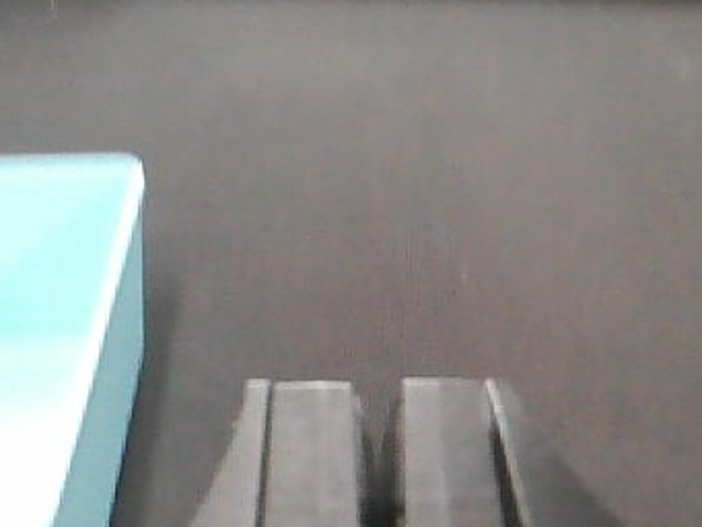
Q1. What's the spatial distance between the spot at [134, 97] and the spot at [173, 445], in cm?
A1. They're about 36.6 cm apart.

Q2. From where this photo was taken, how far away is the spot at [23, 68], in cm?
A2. Roughly 80.5 cm.

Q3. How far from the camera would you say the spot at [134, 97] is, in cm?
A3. Somewhere near 76.2 cm.

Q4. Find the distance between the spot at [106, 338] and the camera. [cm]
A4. It's about 39.4 cm away.

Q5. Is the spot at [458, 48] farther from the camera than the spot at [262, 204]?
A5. Yes

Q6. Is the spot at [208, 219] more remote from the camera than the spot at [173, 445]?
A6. Yes

